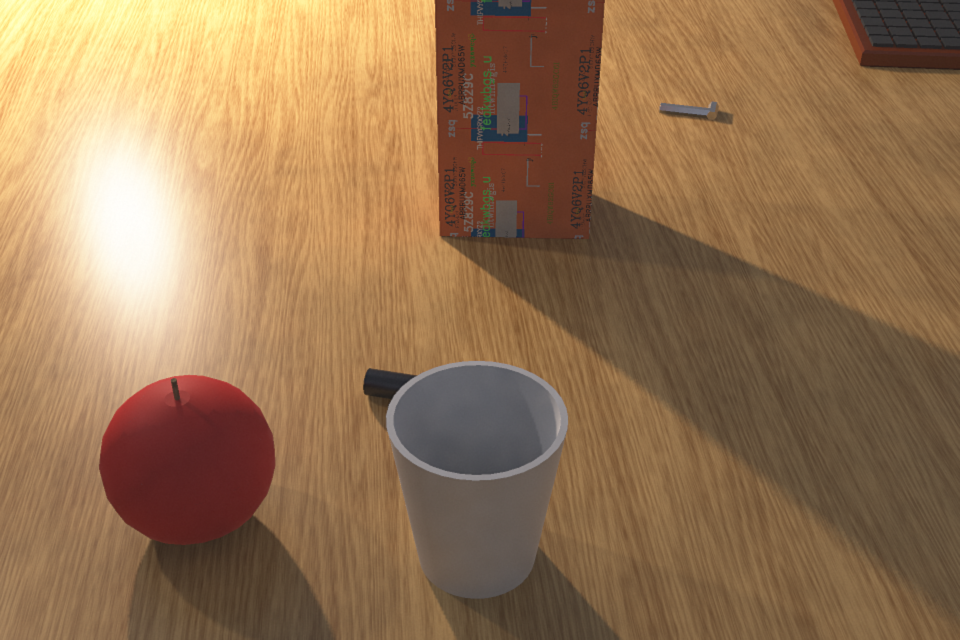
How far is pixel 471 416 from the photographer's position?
525 millimetres

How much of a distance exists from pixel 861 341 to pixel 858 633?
21.0 cm

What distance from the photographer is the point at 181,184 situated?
0.80m

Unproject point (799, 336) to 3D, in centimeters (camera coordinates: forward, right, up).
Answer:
(66.5, 17.9, -0.9)

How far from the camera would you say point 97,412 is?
61.1cm

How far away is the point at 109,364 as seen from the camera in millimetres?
643

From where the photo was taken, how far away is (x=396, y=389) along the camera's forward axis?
61.0cm

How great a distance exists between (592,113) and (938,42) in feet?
1.35

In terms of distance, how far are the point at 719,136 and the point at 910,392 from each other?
29.5cm

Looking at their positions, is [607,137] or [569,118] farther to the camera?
[607,137]

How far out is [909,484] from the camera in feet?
1.87

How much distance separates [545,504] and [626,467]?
0.314ft

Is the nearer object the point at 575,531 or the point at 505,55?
the point at 575,531

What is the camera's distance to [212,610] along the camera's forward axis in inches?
19.94

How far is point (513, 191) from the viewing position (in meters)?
0.73

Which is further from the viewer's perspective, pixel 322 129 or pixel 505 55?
pixel 322 129

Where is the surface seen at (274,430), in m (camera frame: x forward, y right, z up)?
(0.600, -0.104, -0.056)
